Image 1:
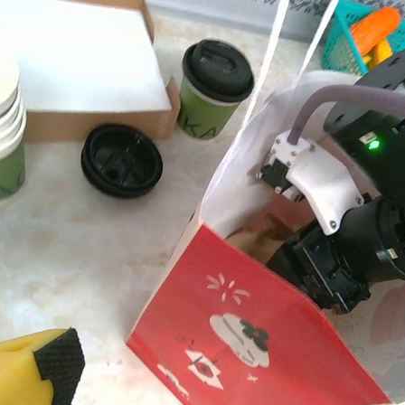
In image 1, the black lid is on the left.
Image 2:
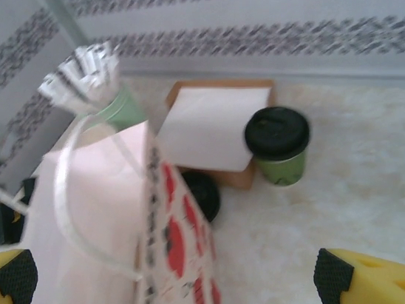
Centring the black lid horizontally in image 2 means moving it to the left.
